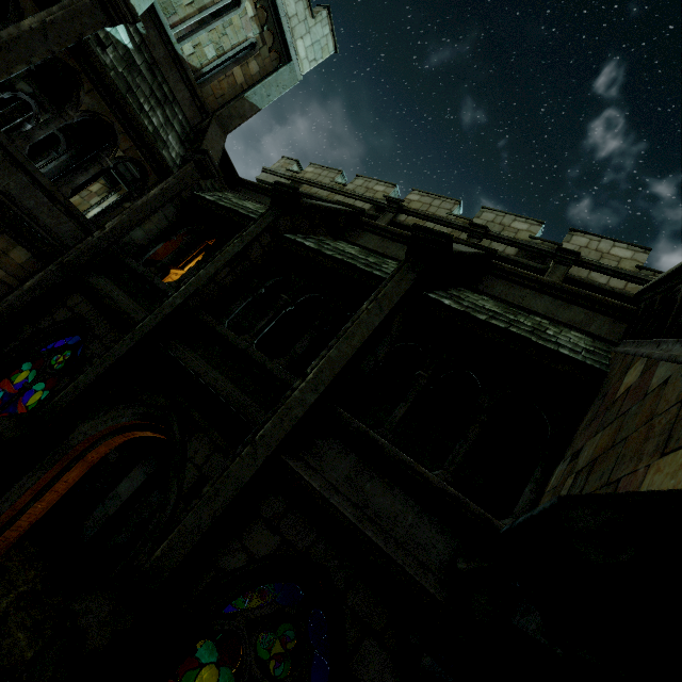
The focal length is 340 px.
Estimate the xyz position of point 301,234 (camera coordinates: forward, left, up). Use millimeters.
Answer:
(7824, 917, 2433)

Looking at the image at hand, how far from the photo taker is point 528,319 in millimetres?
5801

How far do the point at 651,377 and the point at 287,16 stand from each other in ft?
43.8

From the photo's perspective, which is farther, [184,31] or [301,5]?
[184,31]

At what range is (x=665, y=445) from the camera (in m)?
1.68

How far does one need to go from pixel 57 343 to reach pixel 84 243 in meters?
2.34

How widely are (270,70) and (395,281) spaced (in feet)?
32.2

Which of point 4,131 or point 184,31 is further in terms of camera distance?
point 4,131

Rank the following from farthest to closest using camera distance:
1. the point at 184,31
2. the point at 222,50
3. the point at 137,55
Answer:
the point at 184,31, the point at 222,50, the point at 137,55

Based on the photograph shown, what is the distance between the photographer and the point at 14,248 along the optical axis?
7113 mm

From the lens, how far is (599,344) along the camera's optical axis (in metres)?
5.46

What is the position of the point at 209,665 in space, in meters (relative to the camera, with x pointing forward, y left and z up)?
(8.40, 3.24, -7.99)

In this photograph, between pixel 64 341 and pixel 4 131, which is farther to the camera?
pixel 4 131

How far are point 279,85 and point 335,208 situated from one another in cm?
611

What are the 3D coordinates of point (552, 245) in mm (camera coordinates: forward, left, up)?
(10961, -6799, 3066)

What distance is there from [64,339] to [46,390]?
7.26 metres

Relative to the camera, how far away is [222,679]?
8.27m

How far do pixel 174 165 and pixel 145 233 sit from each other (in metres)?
1.88

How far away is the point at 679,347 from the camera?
2672mm

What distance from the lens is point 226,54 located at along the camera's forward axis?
9656mm

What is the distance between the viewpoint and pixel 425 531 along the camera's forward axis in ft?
12.3

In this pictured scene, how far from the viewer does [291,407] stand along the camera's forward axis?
468cm

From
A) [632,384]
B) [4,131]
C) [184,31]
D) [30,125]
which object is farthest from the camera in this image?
[4,131]
